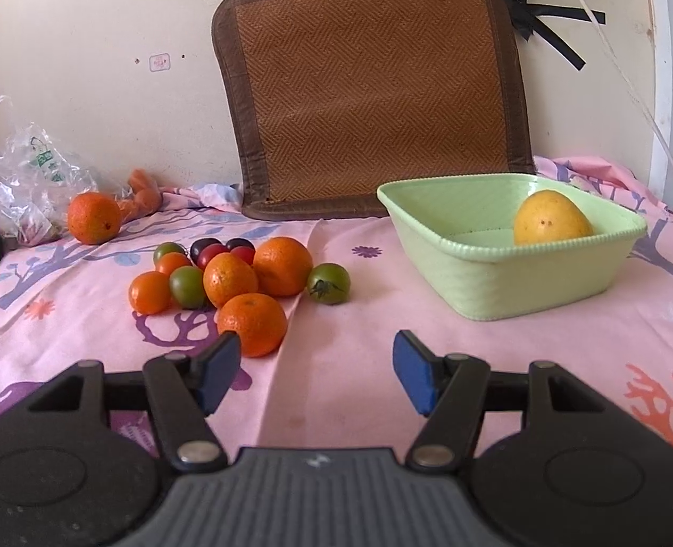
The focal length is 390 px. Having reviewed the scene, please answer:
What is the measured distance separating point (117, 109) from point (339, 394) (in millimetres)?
550

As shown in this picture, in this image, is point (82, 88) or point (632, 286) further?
point (82, 88)

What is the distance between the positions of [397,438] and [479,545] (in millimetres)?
127

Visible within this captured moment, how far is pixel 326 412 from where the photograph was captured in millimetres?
176

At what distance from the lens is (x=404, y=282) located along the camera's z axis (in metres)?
0.28

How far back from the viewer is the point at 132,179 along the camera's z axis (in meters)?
0.51

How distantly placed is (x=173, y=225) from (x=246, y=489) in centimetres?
45.3

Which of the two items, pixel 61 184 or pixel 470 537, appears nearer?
pixel 470 537

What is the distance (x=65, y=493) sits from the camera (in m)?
0.04

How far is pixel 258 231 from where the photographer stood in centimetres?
40.6

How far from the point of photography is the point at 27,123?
42.1 cm

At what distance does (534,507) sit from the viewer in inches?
1.67

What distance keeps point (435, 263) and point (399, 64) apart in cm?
32.6

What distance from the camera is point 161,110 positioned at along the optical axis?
1.639 feet

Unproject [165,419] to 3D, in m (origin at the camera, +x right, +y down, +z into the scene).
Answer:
(-0.031, 0.028, 0.066)

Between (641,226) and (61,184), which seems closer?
(641,226)

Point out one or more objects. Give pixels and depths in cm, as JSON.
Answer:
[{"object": "green basin", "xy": [510, 271], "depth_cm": 20.3}, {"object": "pink-clothed counter", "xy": [510, 355], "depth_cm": 19.9}]

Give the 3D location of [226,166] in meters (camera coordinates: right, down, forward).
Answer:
(-0.156, -0.151, 0.534)
